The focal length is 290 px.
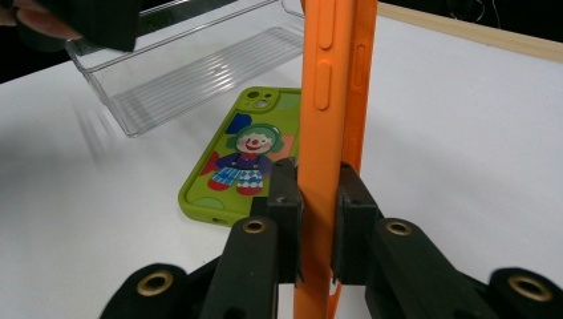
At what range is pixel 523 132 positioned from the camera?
227 mm

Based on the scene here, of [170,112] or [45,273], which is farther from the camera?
[170,112]

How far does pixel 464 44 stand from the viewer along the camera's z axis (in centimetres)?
33.1

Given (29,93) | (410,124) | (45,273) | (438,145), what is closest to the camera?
(45,273)

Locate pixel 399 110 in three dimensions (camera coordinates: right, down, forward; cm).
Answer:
(10.7, -4.4, 26.2)

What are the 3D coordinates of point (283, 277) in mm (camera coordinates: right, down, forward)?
(1, 31, 76)

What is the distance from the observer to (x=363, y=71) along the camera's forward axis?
0.368 ft

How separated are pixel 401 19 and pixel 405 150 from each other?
32.0cm

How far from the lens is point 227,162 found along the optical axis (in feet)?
0.738

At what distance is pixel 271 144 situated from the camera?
0.766ft

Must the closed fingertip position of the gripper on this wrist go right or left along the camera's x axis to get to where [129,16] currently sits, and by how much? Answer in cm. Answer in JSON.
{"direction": "left", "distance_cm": 5.4}

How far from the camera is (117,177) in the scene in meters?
0.246

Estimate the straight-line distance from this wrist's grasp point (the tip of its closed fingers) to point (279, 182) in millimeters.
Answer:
31

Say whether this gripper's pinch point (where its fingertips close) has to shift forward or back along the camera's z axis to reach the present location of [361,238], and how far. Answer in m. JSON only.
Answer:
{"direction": "back", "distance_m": 0.039}

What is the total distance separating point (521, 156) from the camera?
211 mm

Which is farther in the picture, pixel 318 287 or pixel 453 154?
pixel 453 154

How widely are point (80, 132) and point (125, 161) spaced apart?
0.087 metres

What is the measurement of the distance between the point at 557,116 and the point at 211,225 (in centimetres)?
28.7

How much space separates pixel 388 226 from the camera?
68mm

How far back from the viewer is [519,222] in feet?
0.576

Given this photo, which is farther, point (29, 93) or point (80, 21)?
point (29, 93)

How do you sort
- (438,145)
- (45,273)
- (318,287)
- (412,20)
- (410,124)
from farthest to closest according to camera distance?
(412,20) → (410,124) → (438,145) → (45,273) → (318,287)

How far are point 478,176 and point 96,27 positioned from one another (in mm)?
233

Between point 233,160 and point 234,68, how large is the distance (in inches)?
6.57

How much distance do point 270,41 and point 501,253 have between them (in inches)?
13.42

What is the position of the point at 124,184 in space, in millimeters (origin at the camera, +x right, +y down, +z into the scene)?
(-131, 21, 239)

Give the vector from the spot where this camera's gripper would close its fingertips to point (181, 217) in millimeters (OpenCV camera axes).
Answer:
(-81, 35, 96)
